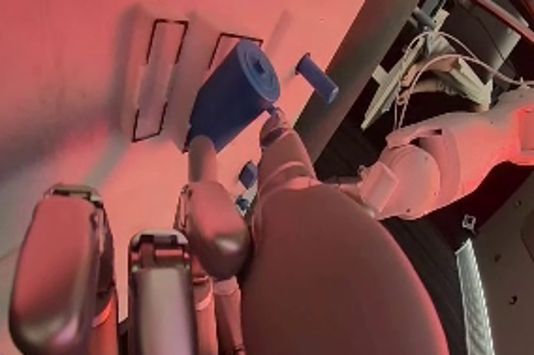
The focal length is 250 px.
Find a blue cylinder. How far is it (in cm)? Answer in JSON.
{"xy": [243, 87], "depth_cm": 11.8}
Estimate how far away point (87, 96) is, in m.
0.093
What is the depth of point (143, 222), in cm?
20.3
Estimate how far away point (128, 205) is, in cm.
17.2
